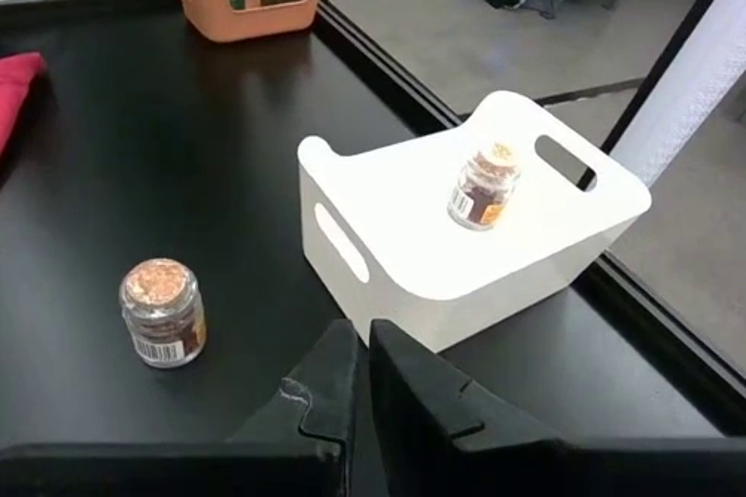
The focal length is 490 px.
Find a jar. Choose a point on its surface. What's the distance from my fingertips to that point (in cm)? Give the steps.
Where the fingertips would meet: pixel (373, 344), depth ~ 10.9 cm
Jar: pixel (160, 296), depth ~ 24.0 cm
Ahead = object depth - fingertip depth = 24.0 - 10.9 = 13.1 cm
Right of the fingertips ~ -9.3 cm
Down from the fingertips ~ -0.1 cm
Total distance = sqrt(ahead**2 + right**2 + down**2) = sqrt(13.1**2 + (-9.3)**2 + (-0.1)**2) = 16.1 cm
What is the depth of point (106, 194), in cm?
36.2
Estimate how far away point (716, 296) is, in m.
1.554
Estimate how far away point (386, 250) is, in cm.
24.5
